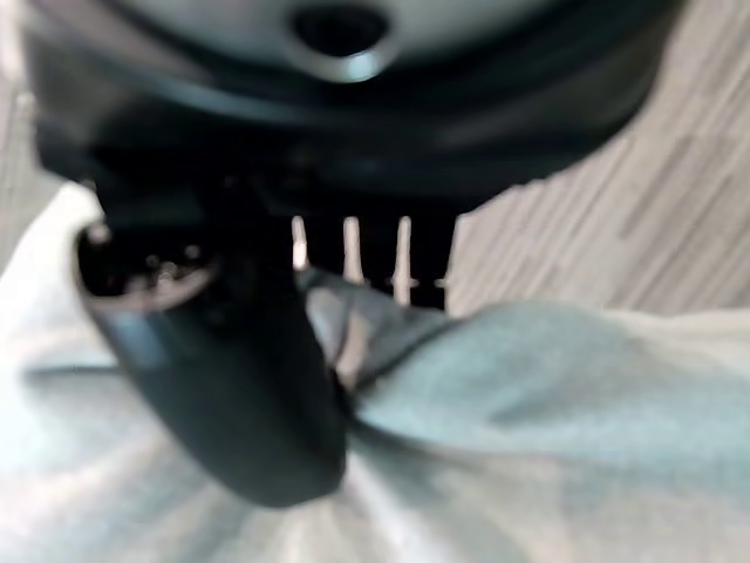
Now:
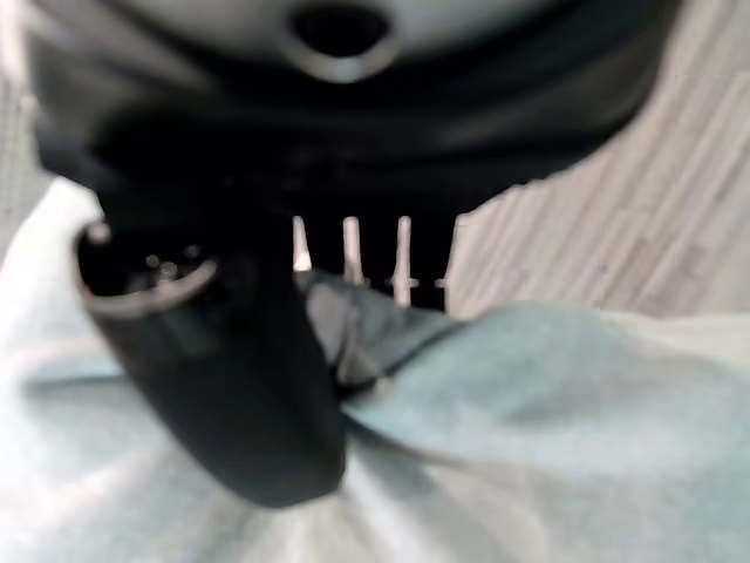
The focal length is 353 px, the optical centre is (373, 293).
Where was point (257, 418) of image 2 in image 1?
on the gripper
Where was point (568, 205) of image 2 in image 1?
[513, 219]
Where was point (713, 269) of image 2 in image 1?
[588, 274]
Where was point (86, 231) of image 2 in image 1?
on the gripper
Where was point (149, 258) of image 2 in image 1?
on the gripper
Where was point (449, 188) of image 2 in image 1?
on the gripper
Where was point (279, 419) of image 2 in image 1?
on the gripper
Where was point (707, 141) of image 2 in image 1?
[602, 183]
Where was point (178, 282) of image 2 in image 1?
on the gripper
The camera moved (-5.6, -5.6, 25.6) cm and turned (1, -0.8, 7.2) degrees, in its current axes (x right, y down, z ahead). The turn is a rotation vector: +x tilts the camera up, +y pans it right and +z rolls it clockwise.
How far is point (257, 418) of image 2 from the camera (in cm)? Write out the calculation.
Same point in image 1: it moves with the camera, so can't triangulate
Estimated depth ≈ 7.0 cm
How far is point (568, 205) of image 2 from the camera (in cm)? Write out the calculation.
Same point in image 1: (513, 219)
Lens distortion: small
Corrected for the turn = (513, 219) rotated by (-1, 0.8, -7.2) degrees = (508, 208)
Disparity in x = 508 − 568 = -60 px
Pixels from centre = 508 − 373 = 135 px
Depth = (focal length × move right − pixels from centre × move ahead) ÷ disparity = (353 × (-5.6) − 135 × 25.6) ÷ (-60) = (-1976.8 − 3456) ÷ (-60) = -5432.8 ÷ (-60) = 90.5 cm
